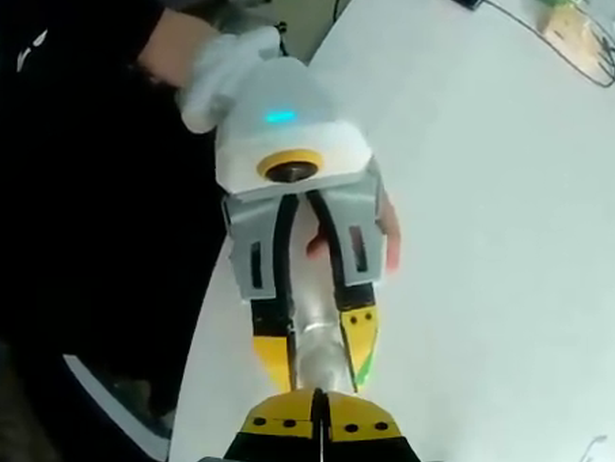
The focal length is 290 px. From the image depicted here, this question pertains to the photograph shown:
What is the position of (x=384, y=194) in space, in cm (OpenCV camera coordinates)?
(4.8, -2.3, 17.4)

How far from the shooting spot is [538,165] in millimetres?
233

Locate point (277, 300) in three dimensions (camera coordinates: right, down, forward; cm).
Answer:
(-1.7, 3.9, 15.8)

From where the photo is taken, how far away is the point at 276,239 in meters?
0.164

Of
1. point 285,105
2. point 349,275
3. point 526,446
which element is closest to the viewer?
point 285,105

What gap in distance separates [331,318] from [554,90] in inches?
16.06

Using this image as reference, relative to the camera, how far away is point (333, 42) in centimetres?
26.2

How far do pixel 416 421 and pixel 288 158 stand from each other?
0.815 ft

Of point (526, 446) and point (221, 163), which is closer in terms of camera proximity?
point (221, 163)

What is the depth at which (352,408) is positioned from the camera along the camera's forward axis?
3.45 inches

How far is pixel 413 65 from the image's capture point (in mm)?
254

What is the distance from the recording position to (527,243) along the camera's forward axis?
224mm

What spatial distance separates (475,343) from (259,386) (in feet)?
0.652

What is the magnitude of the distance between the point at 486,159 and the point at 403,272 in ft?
0.467

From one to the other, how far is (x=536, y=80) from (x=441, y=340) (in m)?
0.348

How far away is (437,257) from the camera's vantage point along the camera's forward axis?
8.99 inches

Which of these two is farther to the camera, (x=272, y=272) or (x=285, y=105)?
(x=272, y=272)

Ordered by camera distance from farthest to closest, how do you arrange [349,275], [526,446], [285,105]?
1. [526,446]
2. [349,275]
3. [285,105]

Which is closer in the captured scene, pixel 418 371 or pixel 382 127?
pixel 418 371

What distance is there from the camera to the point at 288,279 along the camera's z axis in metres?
0.171

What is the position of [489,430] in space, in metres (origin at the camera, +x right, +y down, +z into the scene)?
(0.185, 0.203, 0.199)

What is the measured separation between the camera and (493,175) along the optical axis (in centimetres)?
23.4

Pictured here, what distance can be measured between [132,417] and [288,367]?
0.964 ft
